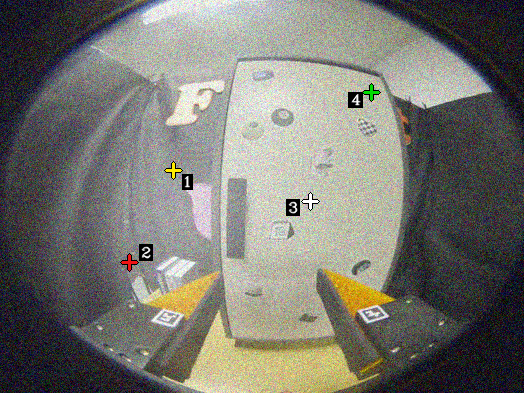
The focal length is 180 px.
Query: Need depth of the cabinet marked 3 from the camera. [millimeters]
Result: approx. 283 millimeters
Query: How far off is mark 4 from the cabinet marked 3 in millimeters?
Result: approx. 312 millimeters
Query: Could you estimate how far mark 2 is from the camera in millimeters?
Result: approx. 696 millimeters
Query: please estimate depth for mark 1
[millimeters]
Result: approx. 742 millimeters
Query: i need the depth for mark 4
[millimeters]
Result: approx. 268 millimeters
